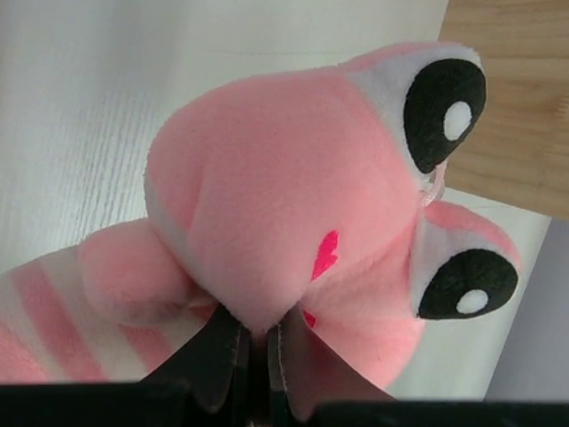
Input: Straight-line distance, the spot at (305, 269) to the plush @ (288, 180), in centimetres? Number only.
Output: 2.3
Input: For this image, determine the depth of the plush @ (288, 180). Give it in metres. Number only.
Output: 0.125
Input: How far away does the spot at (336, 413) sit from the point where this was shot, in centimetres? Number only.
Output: 3.2
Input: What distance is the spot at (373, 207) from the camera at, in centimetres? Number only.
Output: 13.4
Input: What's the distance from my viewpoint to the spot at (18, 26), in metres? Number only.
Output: 0.258
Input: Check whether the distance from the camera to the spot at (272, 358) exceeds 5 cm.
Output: Yes
